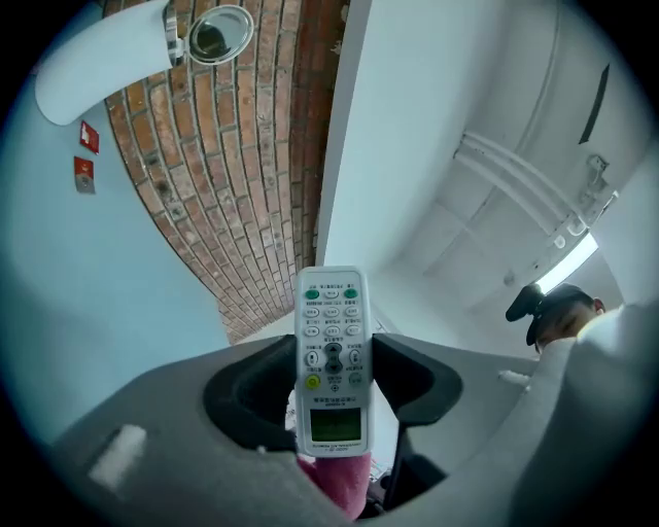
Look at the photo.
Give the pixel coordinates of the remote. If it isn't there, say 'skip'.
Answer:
<332, 372>
